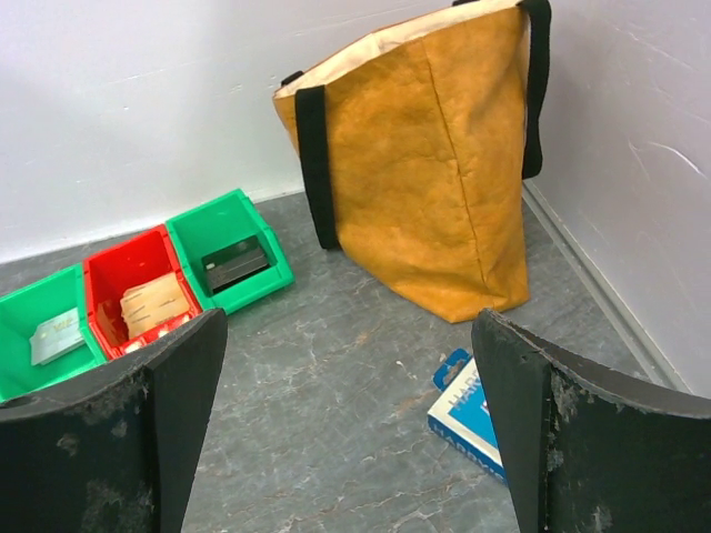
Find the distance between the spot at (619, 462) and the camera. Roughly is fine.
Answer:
I'd estimate 0.07 meters.
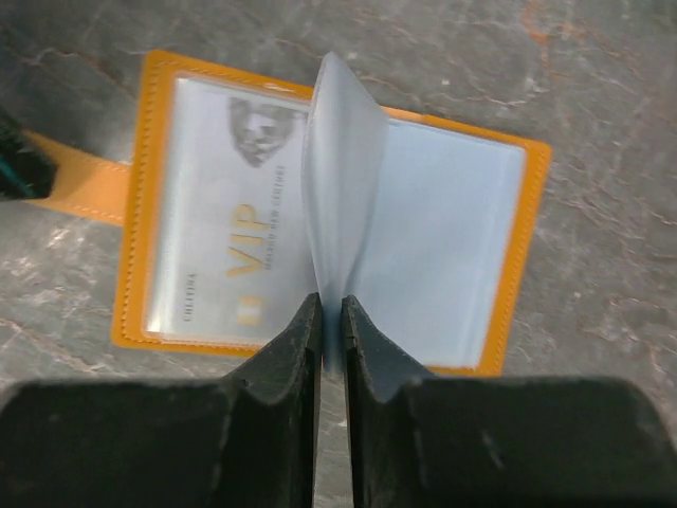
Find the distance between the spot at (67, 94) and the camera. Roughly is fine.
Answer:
I'd estimate 0.14 meters.
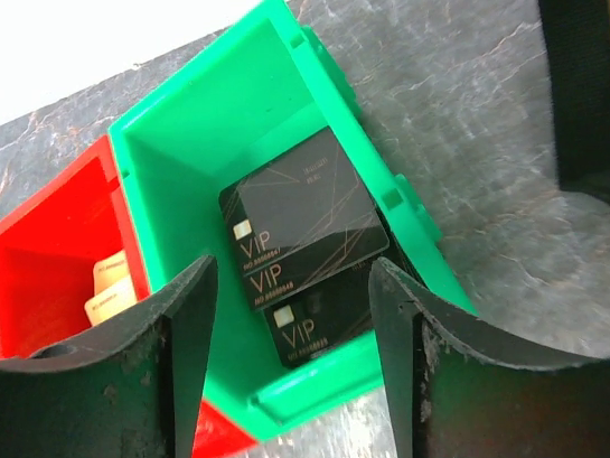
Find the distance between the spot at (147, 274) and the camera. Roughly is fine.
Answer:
I'd estimate 0.21 meters.
